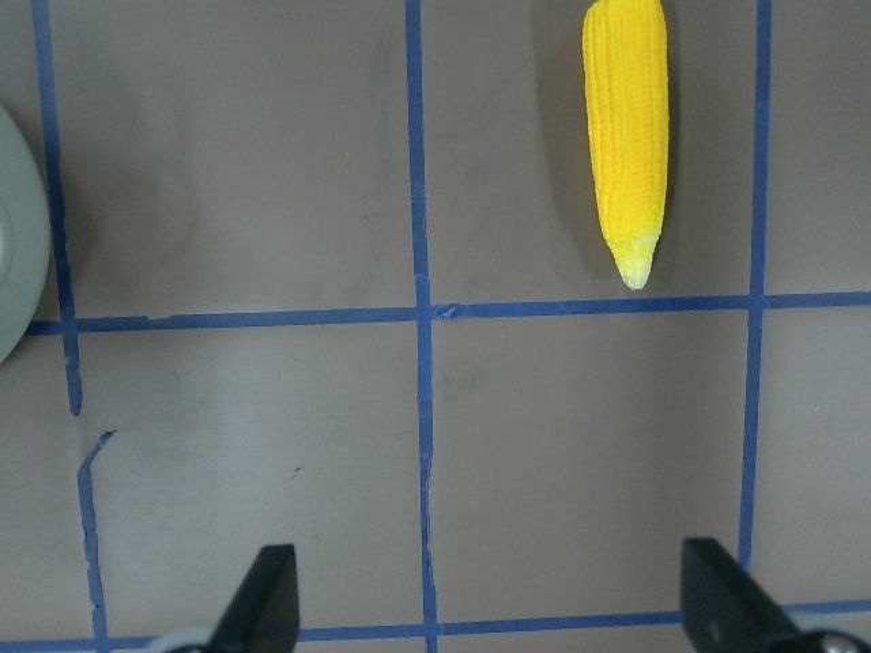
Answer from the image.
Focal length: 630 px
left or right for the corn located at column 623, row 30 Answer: It's right for the corn located at column 623, row 30.
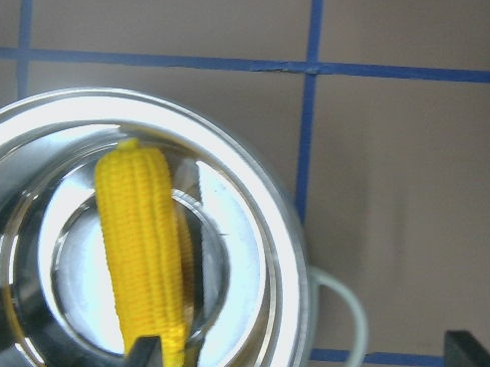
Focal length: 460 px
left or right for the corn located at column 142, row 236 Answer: It's left for the corn located at column 142, row 236.
